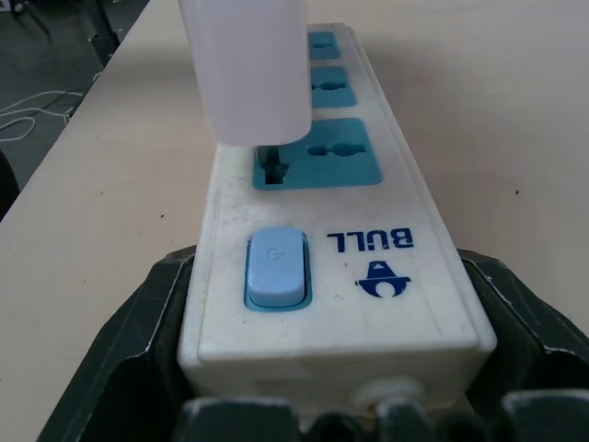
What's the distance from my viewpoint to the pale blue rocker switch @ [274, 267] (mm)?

68

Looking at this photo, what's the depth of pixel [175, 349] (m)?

0.063

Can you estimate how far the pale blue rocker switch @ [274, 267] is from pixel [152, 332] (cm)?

2.4

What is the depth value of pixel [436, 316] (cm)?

6.4

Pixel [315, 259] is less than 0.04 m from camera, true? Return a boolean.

false

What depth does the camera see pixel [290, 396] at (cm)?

6.6

